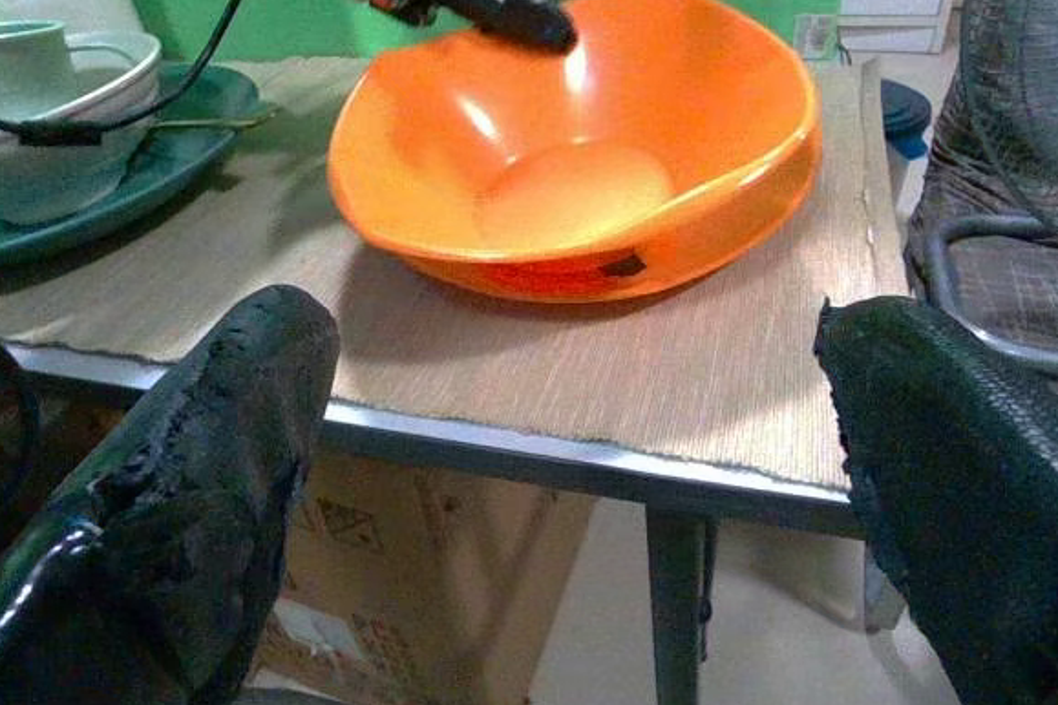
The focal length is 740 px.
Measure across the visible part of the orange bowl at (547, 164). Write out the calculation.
Actual size ≈ 19.2 cm
Opposite edges: (350, 220), (814, 89)
Apparent size = √((814 − 350)² + (220 − 89)²) = 482 px
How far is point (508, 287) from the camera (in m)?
0.27
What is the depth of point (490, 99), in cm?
38.7
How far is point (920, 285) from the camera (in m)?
0.78
